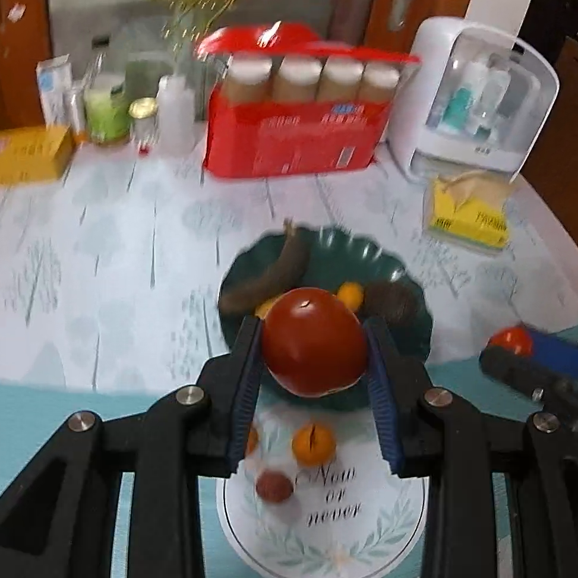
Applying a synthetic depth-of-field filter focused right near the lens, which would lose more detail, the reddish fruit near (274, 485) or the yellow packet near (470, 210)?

The yellow packet.

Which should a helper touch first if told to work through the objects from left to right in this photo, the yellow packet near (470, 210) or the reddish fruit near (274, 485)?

The reddish fruit.

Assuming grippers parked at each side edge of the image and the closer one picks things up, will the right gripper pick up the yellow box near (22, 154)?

No.

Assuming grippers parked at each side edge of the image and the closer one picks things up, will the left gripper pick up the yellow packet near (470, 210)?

No.

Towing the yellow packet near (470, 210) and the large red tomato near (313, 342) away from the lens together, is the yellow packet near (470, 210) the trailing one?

No.

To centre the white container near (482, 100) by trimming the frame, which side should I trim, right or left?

Left.

